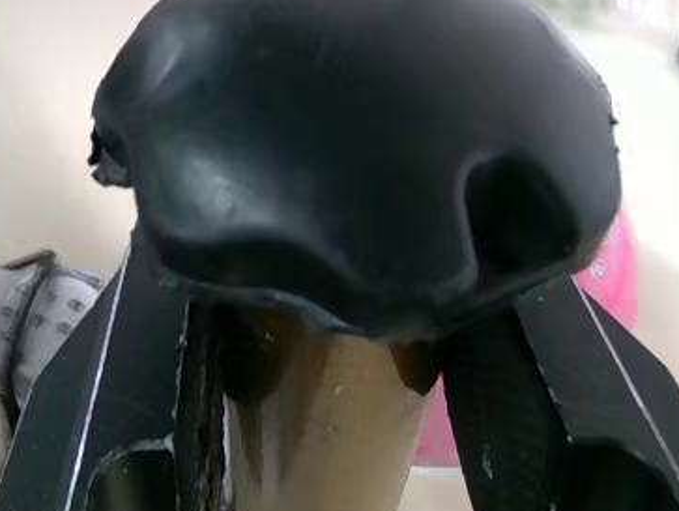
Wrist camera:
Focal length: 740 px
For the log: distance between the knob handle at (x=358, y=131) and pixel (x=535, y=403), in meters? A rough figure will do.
0.03
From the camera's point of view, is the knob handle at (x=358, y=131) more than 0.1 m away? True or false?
False.
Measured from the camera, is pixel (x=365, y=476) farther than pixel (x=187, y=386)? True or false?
True.
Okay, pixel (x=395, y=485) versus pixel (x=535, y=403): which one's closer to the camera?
pixel (x=535, y=403)
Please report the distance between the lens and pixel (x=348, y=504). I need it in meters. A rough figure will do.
0.10
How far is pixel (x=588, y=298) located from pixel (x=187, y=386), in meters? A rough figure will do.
0.04
